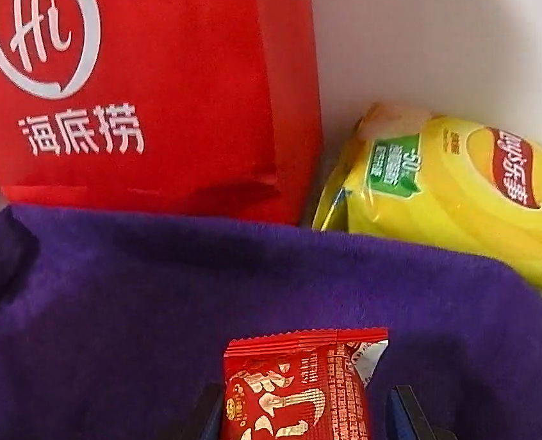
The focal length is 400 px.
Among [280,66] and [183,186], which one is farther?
[183,186]

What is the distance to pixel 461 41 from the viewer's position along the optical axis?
0.683 feet

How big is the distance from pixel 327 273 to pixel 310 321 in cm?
2.4

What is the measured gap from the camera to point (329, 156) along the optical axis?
267mm

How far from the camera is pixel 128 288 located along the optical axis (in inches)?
8.39

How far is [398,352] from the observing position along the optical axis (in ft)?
0.526

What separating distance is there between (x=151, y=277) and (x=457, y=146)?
0.619 ft

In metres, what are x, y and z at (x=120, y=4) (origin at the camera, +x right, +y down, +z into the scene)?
(-0.061, -0.088, 0.133)

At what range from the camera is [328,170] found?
255 mm

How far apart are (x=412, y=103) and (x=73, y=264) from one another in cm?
24.4

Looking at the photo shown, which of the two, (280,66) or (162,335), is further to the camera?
(162,335)

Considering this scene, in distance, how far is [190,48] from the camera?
5.57 inches

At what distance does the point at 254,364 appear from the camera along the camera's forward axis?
10.8 cm

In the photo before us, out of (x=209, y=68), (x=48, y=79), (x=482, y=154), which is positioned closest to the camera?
(x=209, y=68)

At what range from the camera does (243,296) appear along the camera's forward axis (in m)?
0.196

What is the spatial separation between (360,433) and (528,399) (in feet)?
0.270

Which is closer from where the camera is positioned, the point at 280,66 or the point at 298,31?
the point at 280,66

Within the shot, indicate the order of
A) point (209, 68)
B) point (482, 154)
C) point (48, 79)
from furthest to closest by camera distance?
point (482, 154) → point (48, 79) → point (209, 68)

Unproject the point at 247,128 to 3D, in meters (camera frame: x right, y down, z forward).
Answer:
(-0.010, -0.038, 0.162)

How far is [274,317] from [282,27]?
13.3 cm

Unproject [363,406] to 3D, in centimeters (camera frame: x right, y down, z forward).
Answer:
(2.5, 5.0, 9.5)

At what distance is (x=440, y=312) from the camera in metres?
0.162
